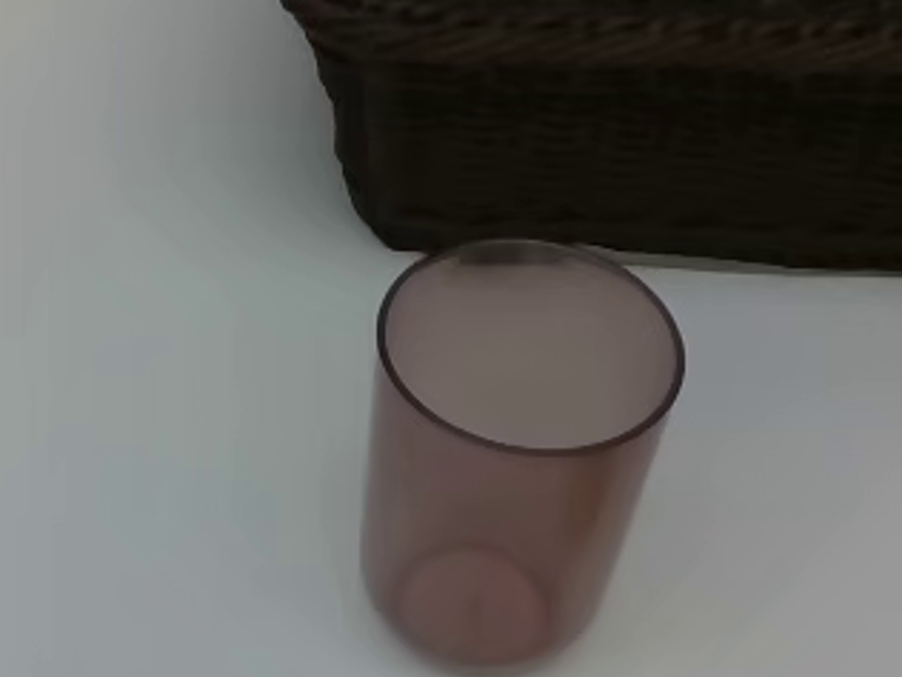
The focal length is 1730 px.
the cup width (real) - 63 mm.
the dark basket seen at 826,29 depth (from camera) - 470 mm.
distance the dark basket seen at 826,29 to the cup seen at 526,358 - 128 mm.
the cup range from camera - 435 mm.
